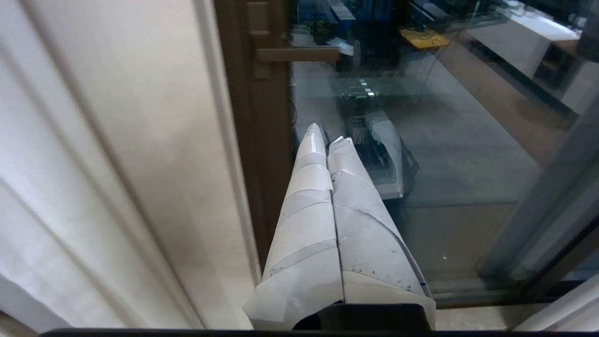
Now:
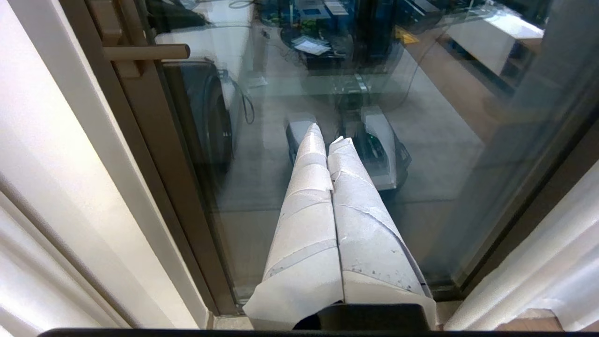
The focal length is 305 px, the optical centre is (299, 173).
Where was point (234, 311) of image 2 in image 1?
hidden
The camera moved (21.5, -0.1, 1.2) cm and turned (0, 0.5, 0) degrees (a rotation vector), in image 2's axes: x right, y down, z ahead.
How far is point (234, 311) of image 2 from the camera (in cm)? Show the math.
Match in image 1: hidden, so can't triangulate
Estimated depth ≈ 121.8 cm
